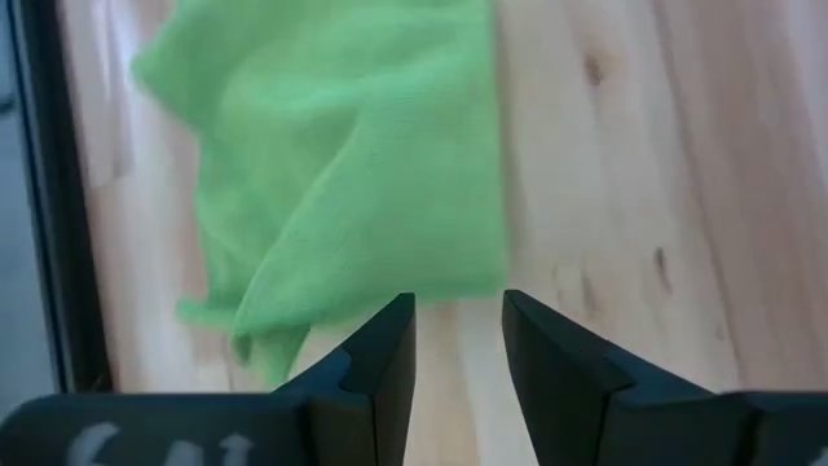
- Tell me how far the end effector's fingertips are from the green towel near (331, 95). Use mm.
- 101 millimetres
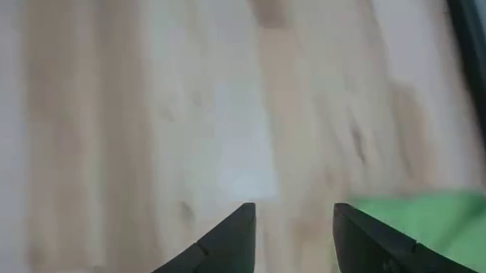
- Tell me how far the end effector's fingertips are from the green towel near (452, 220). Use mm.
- 246 millimetres
